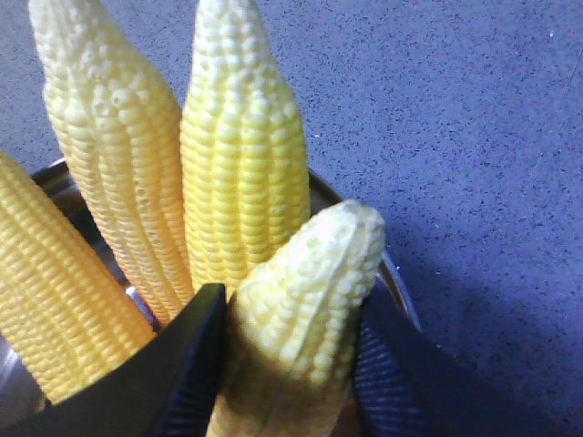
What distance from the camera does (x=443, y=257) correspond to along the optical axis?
0.982 feet

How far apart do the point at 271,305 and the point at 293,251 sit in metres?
0.013

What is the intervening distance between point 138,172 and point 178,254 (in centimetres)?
4.8

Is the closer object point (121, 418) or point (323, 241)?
point (121, 418)

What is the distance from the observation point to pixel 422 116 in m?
0.361

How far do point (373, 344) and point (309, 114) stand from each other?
31.6cm

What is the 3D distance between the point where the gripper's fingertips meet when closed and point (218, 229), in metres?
0.043

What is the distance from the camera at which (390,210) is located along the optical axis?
32.6cm

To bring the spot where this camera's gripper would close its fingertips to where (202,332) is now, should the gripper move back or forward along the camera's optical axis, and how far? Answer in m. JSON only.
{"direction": "back", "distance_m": 0.030}

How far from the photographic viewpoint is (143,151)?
153 millimetres

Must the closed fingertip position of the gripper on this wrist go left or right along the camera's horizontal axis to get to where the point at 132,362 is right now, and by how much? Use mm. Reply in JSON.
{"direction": "left", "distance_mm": 28}

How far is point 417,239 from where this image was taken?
31.0 centimetres

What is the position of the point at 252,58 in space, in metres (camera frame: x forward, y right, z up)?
(0.127, -0.011, 0.041)

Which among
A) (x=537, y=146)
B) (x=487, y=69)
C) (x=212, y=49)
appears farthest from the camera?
(x=487, y=69)

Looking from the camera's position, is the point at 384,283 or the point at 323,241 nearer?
the point at 323,241

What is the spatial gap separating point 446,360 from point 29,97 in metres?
0.557

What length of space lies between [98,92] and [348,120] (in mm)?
263

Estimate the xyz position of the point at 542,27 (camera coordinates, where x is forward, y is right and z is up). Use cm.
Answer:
(37.6, 20.6, 14.6)

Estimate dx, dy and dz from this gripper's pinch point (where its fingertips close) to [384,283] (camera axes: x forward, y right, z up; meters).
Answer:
(0.041, 0.033, 0.002)

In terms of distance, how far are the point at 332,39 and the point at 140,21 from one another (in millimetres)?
246

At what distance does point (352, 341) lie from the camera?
107 millimetres

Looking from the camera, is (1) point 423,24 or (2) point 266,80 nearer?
(2) point 266,80

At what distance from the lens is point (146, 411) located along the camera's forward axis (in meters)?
0.063

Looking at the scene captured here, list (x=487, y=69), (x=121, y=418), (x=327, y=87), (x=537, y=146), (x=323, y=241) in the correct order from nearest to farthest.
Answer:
1. (x=121, y=418)
2. (x=323, y=241)
3. (x=537, y=146)
4. (x=487, y=69)
5. (x=327, y=87)

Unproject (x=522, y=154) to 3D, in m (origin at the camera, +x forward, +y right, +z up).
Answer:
(0.322, 0.163, 0.035)

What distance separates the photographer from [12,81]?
0.538m

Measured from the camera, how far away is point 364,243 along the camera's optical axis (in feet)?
0.311
